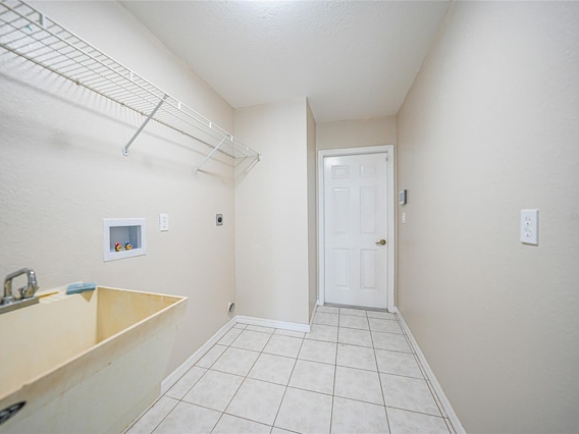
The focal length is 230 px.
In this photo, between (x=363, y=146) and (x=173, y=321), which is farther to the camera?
(x=363, y=146)

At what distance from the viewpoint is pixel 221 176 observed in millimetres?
2173

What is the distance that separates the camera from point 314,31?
1.44 meters

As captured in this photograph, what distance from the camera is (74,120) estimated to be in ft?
3.25

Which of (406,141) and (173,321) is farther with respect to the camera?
(406,141)

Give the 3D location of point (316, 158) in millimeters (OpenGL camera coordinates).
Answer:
(339, 761, -2937)

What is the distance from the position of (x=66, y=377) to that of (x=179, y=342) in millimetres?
1255

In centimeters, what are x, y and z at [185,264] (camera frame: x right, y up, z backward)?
(-80, -36, -168)

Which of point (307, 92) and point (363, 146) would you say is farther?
point (363, 146)

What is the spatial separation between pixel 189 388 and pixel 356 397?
110 centimetres

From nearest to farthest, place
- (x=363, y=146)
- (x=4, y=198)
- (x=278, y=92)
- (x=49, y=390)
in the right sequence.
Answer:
1. (x=49, y=390)
2. (x=4, y=198)
3. (x=278, y=92)
4. (x=363, y=146)

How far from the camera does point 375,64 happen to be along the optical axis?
180 cm

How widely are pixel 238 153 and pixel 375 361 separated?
227cm

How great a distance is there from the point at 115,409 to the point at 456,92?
6.69 ft

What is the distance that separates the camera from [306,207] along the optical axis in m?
2.24

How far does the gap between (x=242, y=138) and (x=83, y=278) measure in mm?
1852

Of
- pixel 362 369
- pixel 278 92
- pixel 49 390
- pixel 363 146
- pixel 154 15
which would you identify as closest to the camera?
pixel 49 390

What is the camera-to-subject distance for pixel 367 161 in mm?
2828

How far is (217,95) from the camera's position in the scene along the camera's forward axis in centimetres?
212

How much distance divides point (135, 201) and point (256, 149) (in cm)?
135

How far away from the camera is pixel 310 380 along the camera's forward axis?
5.25 feet

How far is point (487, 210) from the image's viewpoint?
1025 millimetres

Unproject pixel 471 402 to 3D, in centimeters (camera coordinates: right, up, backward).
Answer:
(88, -91, -114)
